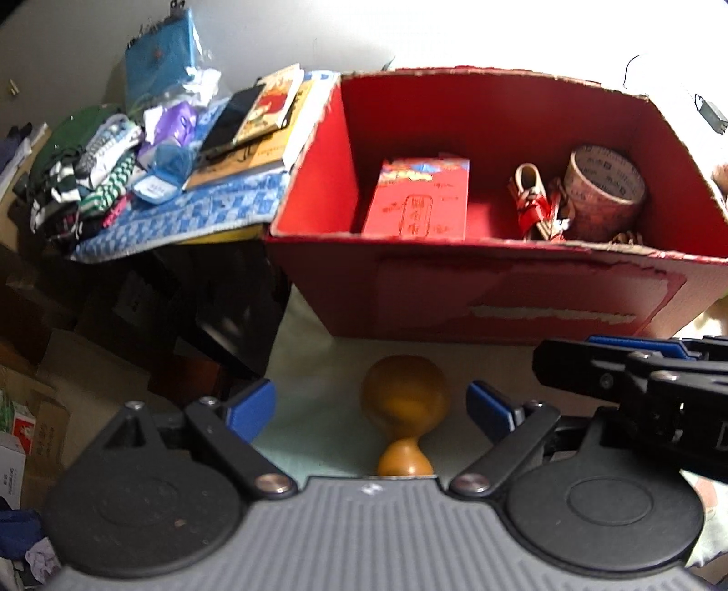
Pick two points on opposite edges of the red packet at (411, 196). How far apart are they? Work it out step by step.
Actual size ≈ 7.8 cm
Edges: (373, 195), (467, 199)
Apparent size = sqrt((467 - 373)^2 + (199 - 195)^2) = 94 px
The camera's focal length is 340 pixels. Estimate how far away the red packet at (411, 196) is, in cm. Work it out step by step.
Depth = focal length * actual size / apparent size = 340 * 7.8 / 94 = 28.2 cm
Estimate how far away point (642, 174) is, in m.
0.230
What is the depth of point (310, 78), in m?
0.542
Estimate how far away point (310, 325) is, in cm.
28.8
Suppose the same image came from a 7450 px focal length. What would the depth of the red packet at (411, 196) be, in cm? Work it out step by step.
Depth = focal length * actual size / apparent size = 7450 * 7.8 / 94 = 618.2 cm
